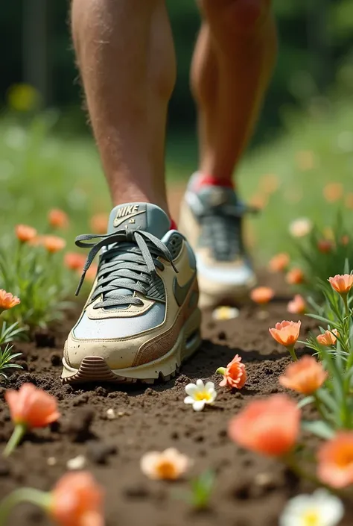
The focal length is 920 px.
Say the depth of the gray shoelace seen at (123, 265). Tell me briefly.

About 110.8 cm from the camera.

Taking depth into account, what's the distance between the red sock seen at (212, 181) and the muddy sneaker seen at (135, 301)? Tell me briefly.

Around 55.4 cm.

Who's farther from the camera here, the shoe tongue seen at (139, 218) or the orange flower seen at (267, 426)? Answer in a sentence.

The shoe tongue is the farther one.

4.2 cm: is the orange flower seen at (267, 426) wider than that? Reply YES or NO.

YES

